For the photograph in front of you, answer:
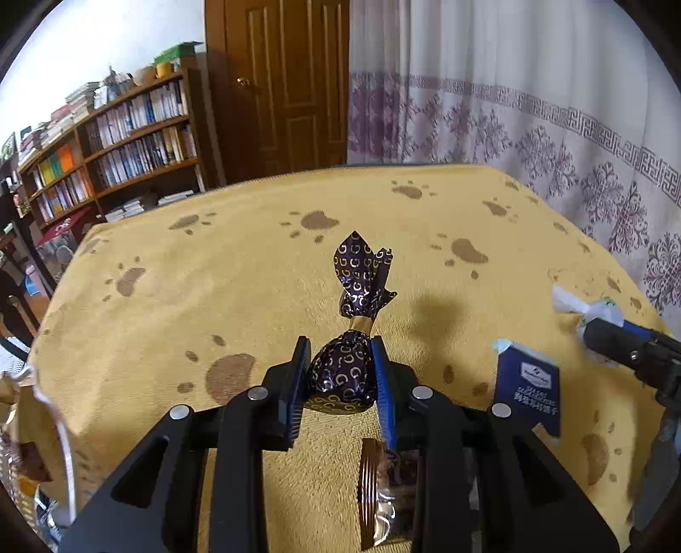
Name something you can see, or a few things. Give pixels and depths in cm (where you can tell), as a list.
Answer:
- brown panelled wooden door (289, 85): 119.6 cm
- yellow plush cloth (255, 297): 20.9 cm
- white curtain (531, 106): 39.1 cm
- wooden bookshelf (127, 141)
- round brass knob (243, 82): 111.3 cm

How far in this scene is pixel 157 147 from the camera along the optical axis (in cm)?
108.5

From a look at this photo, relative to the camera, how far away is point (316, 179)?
374 millimetres

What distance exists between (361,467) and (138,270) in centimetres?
27.9

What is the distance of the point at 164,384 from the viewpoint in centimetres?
14.7

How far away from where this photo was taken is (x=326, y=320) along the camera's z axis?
0.194m

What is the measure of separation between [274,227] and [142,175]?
1.486m

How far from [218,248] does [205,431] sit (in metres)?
0.225

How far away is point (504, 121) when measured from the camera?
1.499ft

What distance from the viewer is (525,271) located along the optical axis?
231 mm

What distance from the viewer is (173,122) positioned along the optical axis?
0.992m

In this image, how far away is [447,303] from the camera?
0.669ft

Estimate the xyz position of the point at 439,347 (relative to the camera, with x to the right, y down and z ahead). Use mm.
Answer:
(73, 49, 175)

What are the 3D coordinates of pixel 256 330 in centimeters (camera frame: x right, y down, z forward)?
(-6.0, 3.9, 18.6)

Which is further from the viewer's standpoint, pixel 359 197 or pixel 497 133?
pixel 497 133

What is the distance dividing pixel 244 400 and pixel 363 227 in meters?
0.235

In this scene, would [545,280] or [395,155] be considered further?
[395,155]

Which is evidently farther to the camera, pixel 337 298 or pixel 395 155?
pixel 395 155
